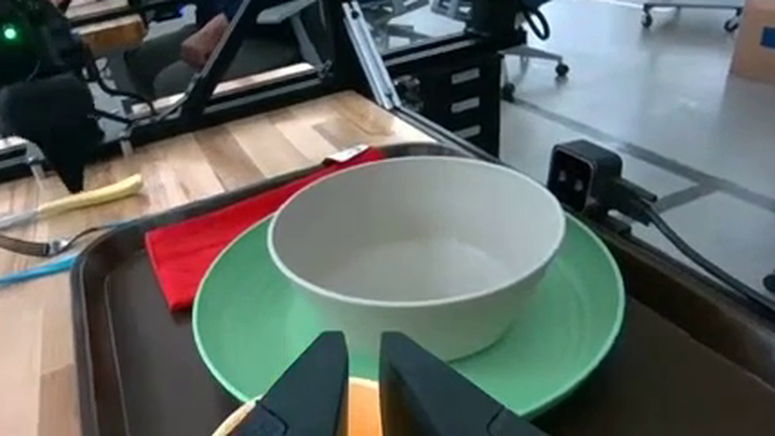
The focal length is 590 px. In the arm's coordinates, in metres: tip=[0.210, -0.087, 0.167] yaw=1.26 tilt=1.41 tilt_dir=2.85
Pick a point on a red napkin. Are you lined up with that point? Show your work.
Red napkin: at (176, 247)
Spot straight below the gripper: below the image
Gap right in the image ≈ -0.152 m
Gap up in the image ≈ 0.353 m
Image right, in the arm's axes = (cos(yaw), sin(yaw)) = (cos(1.26), sin(1.26)) = (0.306, 0.952)
Image up, in the arm's axes = (-sin(yaw), cos(yaw)) = (-0.952, 0.306)
Move = gap right × image right + gap up × image up = -0.152 × (0.306, 0.952) + 0.353 × (-0.952, 0.306) = (-0.383, -0.037) m
New position = tip + move = (0.210, -0.087) + (-0.383, -0.037) = (-0.173, -0.124) m
Length of the move = √((-0.383)² + (-0.037)²) = 0.385 m
Lined up (within 0.02 m)? 0.385 ≥ 0.02, so no
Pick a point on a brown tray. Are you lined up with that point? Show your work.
Brown tray: at (124, 382)
Spot straight below the gripper: below the image
Gap right in the image ≈ -0.162 m
Gap up in the image ≈ 0.208 m
Image right, in the arm's axes = (cos(yaw), sin(yaw)) = (cos(1.26), sin(1.26)) = (0.306, 0.952)
Image up, in the arm's axes = (-sin(yaw), cos(yaw)) = (-0.952, 0.306)
Move = gap right × image right + gap up × image up = -0.162 × (0.306, 0.952) + 0.208 × (-0.952, 0.306) = (-0.248, -0.091) m
New position = tip + move = (0.210, -0.087) + (-0.248, -0.091) = (-0.038, -0.178) m
Length of the move = √((-0.248)² + (-0.091)²) = 0.264 m
Lined up (within 0.02 m)? 0.264 ≥ 0.02, so no
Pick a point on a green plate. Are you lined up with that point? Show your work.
Green plate: at (585, 300)
Spot straight below the gripper: below the image
Gap right in the image ≈ 0.128 m
Gap up in the image ≈ 0.204 m
Image right, in the arm's axes = (cos(yaw), sin(yaw)) = (cos(1.26), sin(1.26)) = (0.306, 0.952)
Image up, in the arm's axes = (-sin(yaw), cos(yaw)) = (-0.952, 0.306)
Move = gap right × image right + gap up × image up = 0.128 × (0.306, 0.952) + 0.204 × (-0.952, 0.306) = (-0.155, 0.184) m
New position = tip + move = (0.210, -0.087) + (-0.155, 0.184) = (0.055, 0.097) m
Length of the move = √((-0.155)² + 0.184²) = 0.241 m
Lined up (within 0.02 m)? 0.241 ≥ 0.02, so no
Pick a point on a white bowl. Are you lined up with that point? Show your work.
White bowl: at (418, 257)
Spot straight below the gripper: below the image
Gap right in the image ≈ 0.040 m
Gap up in the image ≈ 0.286 m
Image right, in the arm's axes = (cos(yaw), sin(yaw)) = (cos(1.26), sin(1.26)) = (0.306, 0.952)
Image up, in the arm's axes = (-sin(yaw), cos(yaw)) = (-0.952, 0.306)
Move = gap right × image right + gap up × image up = 0.040 × (0.306, 0.952) + 0.286 × (-0.952, 0.306) = (-0.260, 0.126) m
New position = tip + move = (0.210, -0.087) + (-0.260, 0.126) = (-0.050, 0.039) m
Length of the move = √((-0.260)² + 0.126²) = 0.289 m
Lined up (within 0.02 m)? 0.289 ≥ 0.02, so no
